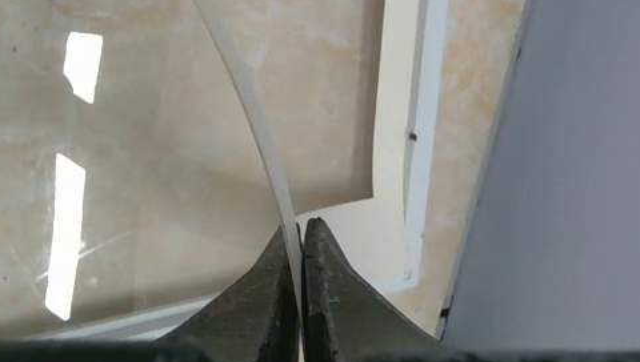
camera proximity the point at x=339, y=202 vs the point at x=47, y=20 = the point at x=47, y=20
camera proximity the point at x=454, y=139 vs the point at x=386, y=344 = the point at x=386, y=344
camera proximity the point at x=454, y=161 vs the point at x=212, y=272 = the point at x=212, y=272
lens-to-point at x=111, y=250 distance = 297 millimeters
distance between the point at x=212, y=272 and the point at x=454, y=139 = 196 millimeters
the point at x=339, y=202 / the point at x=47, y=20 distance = 198 millimeters
